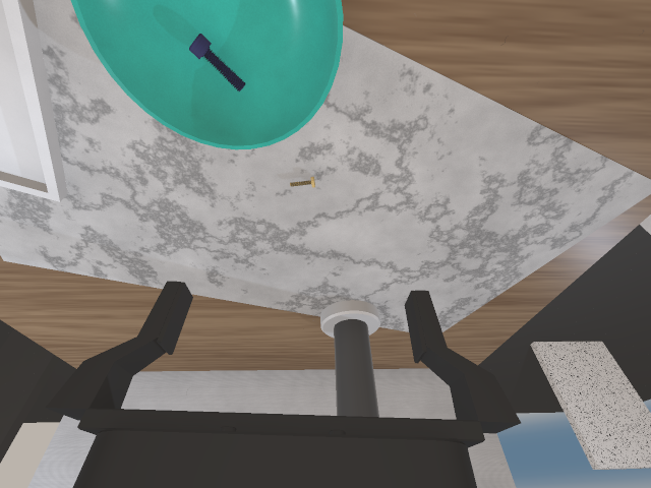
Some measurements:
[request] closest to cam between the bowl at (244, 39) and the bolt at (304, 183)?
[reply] The nearer one is the bowl.
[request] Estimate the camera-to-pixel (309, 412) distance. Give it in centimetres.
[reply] Close to 60.3cm.
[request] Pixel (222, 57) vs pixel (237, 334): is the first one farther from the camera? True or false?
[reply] false
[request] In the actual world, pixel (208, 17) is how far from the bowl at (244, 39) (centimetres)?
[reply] 2.3cm
